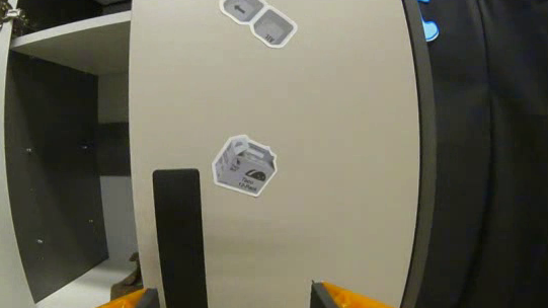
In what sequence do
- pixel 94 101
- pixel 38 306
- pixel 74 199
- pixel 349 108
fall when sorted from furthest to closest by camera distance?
pixel 94 101 → pixel 74 199 → pixel 38 306 → pixel 349 108

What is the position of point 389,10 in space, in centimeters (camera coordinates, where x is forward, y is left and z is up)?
(26.8, -11.5, 15.1)

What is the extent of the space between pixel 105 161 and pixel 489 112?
1.192m

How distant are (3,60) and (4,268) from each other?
327 millimetres

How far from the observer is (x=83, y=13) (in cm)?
49.0

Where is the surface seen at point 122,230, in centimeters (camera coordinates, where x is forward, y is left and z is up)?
(61.2, 31.4, -18.7)

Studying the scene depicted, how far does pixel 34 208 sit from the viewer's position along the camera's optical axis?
0.392m

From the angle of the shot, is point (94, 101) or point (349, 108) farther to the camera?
point (94, 101)

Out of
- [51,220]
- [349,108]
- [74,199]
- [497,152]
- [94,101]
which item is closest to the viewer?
[349,108]

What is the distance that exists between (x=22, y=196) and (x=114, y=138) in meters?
0.268

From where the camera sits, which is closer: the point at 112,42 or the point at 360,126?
the point at 360,126

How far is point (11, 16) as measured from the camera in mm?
296

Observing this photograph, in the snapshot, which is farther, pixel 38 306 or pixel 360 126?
pixel 38 306

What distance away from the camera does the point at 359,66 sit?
263 mm

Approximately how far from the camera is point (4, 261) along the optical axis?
299 millimetres

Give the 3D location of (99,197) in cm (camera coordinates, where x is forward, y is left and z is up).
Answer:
(59.8, 35.8, -10.5)

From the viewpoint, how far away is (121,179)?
609mm

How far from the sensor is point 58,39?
1.127 feet

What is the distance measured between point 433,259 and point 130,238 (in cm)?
96.5

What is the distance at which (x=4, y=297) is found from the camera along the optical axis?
0.922 feet

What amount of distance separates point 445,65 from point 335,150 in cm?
93.9

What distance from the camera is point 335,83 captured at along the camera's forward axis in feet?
0.854

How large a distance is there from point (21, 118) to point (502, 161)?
4.202ft
